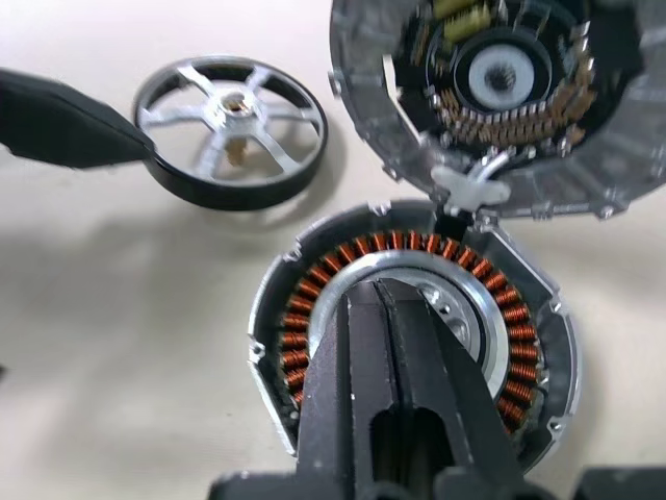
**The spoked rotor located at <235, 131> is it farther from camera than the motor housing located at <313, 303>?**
yep

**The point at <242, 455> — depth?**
about 129 millimeters

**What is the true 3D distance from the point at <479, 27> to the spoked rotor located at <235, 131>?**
about 105 millimeters

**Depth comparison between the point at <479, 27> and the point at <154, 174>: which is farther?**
the point at <154, 174>

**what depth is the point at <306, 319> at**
about 127 millimeters

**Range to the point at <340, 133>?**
about 199 millimeters

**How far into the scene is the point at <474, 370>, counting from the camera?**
about 67 millimeters

